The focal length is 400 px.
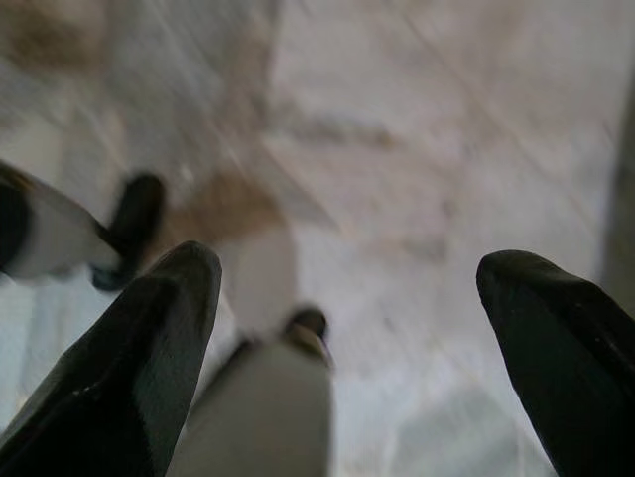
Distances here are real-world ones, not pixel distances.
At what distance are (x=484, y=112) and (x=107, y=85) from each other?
1.961 ft

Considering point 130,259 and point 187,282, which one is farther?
point 130,259

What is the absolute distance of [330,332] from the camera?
2.043ft

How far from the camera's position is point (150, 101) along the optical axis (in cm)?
64.2

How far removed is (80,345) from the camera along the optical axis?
6.2cm

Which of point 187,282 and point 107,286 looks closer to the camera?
point 187,282

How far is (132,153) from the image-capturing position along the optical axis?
2.095 feet

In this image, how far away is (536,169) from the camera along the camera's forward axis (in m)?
0.631

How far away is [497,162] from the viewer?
2.068ft

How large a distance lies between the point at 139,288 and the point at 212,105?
619mm

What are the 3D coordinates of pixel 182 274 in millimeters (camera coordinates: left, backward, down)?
(27, -80, 8)

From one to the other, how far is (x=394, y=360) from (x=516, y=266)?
0.571 metres

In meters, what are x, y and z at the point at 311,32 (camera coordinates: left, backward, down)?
(0.009, -0.642, -0.320)

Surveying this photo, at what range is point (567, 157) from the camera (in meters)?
0.635

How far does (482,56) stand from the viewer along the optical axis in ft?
2.107

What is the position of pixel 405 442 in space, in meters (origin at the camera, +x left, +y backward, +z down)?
(-0.135, -0.622, 0.318)

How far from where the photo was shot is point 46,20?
0.672 meters

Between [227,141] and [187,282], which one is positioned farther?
[227,141]

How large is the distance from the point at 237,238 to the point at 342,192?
178 mm

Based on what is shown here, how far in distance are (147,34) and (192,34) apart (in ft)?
0.242

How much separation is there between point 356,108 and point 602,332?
609mm
